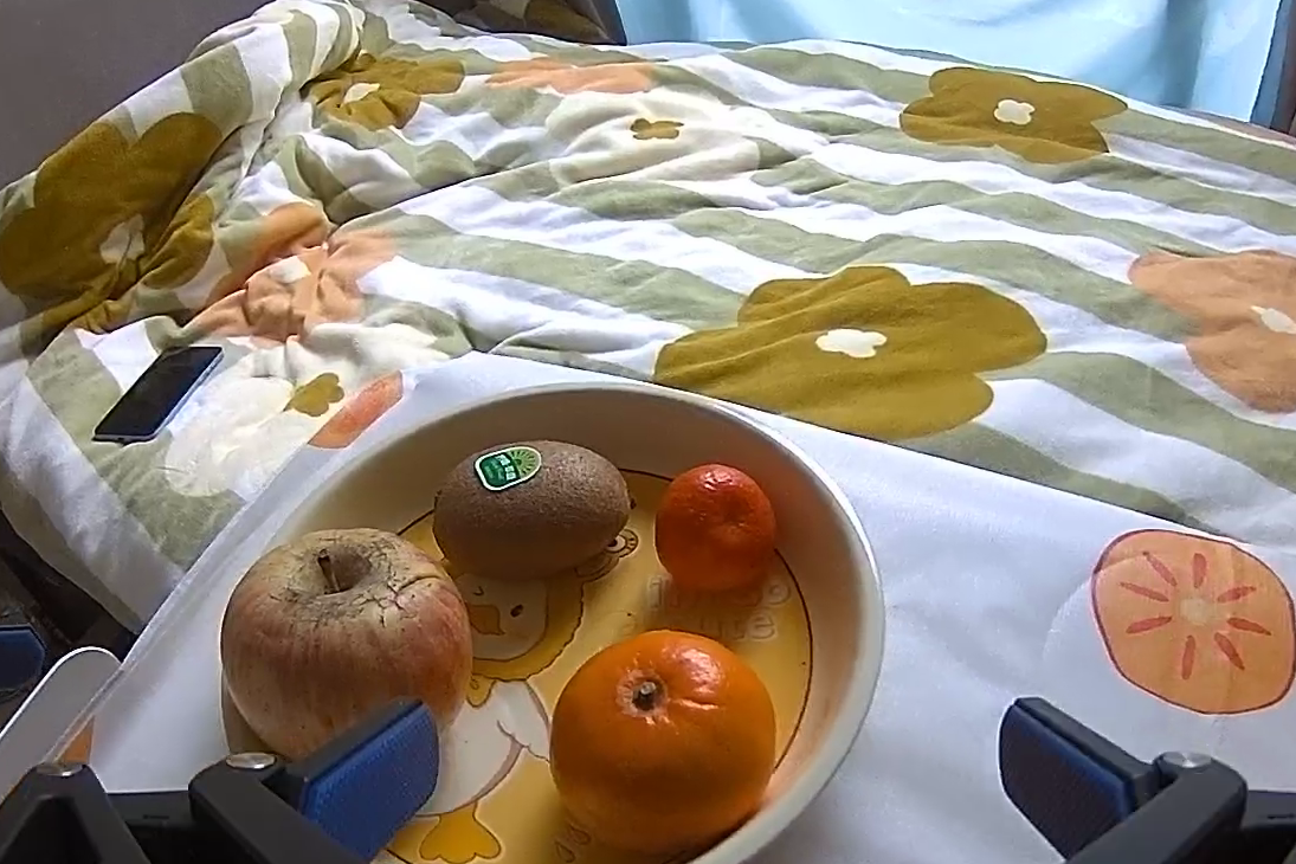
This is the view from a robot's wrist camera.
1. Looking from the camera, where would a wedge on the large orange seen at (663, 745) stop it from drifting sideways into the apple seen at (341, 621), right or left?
left
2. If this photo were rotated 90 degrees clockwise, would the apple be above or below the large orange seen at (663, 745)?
above
